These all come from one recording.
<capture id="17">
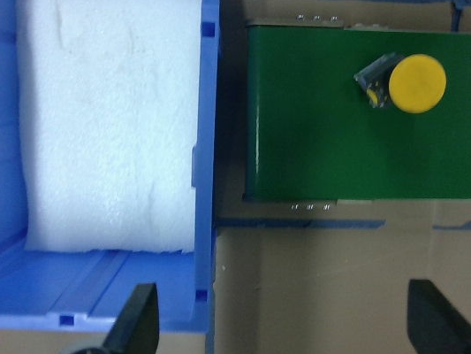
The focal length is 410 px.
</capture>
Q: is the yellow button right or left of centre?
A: right
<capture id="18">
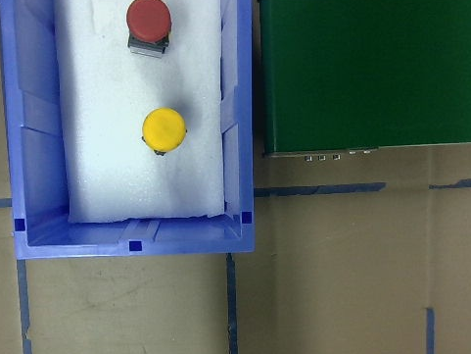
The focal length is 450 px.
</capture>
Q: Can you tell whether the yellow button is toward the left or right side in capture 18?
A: left
